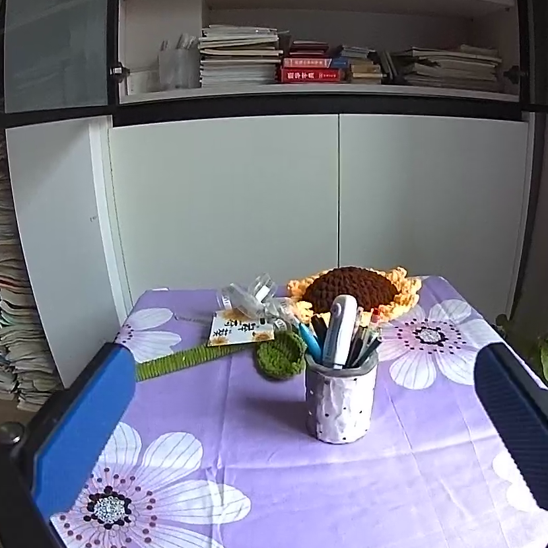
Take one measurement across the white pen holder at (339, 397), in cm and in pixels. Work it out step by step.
Real span ≈ 6.6 cm
Opposite edges: (305, 400), (373, 397)
Span in the image = √((373 - 305)² + (400 - 397)²) = 68 px
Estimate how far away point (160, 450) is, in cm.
35.6
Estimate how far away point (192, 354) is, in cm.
49.9
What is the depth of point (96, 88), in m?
0.72
